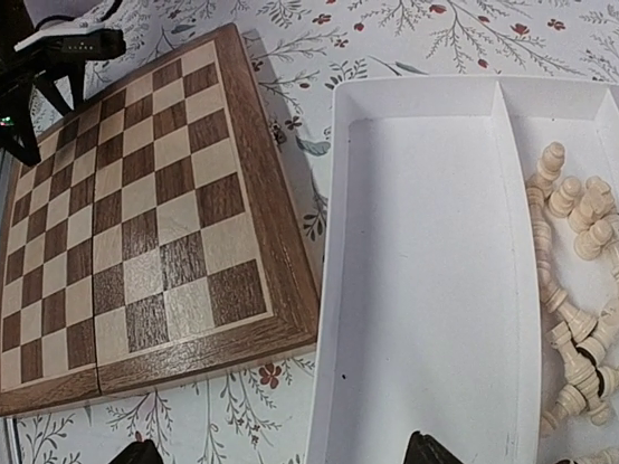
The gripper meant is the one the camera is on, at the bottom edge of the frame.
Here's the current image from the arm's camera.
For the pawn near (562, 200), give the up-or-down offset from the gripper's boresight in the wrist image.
1.9 inches up

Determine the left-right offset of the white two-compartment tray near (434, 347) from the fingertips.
3.2 inches right

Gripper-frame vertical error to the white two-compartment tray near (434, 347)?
1.1 inches down

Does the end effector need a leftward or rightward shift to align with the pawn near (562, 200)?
right

